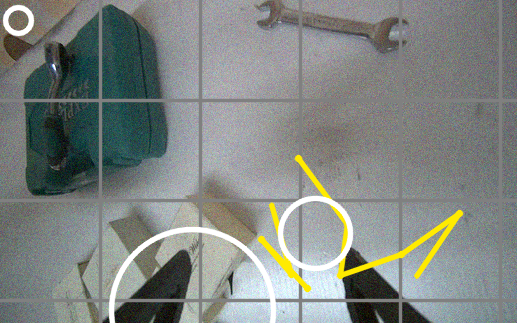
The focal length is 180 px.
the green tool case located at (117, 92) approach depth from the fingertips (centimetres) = 15.7
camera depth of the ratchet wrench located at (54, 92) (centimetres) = 22.7
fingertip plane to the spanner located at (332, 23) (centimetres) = 15.3
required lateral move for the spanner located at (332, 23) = right
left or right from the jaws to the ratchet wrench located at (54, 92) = left
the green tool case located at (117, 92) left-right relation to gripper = left
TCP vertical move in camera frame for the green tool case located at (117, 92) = up
